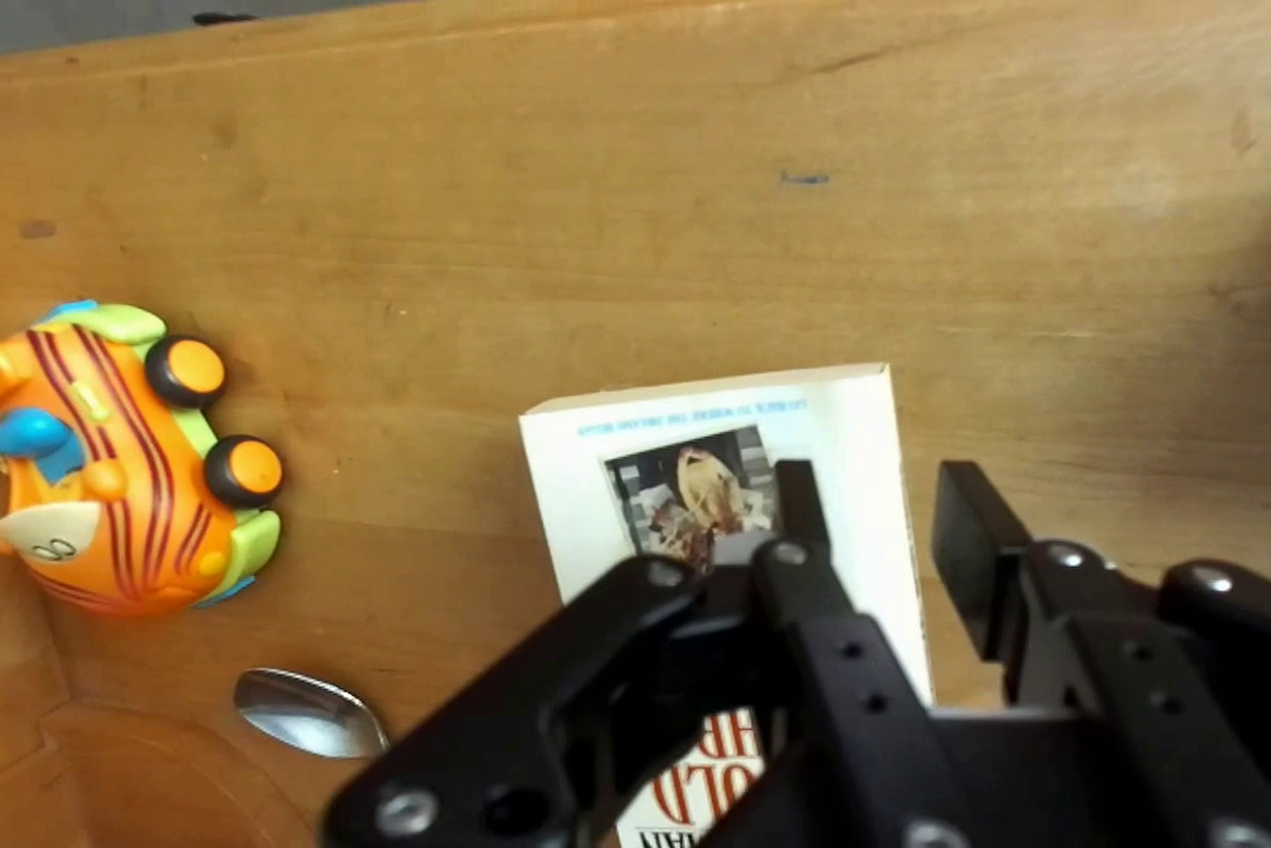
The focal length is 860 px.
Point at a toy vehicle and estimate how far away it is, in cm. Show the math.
Pixel: (140, 528)
Opposite edges: (83, 301), (161, 613)
Size in pixels = √((161 − 83)² + (613 − 301)²) = 322 px
Actual size ≈ 12.1 cm
Depth = focal length × actual size / size in pixels = 860 × 12.1 / 322 = 32.3 cm
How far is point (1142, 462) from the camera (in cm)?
25.4
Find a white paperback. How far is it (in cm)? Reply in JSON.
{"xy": [627, 496], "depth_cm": 24.6}
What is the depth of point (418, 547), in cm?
34.1
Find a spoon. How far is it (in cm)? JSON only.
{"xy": [292, 704], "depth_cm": 36.1}
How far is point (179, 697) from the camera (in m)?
0.405
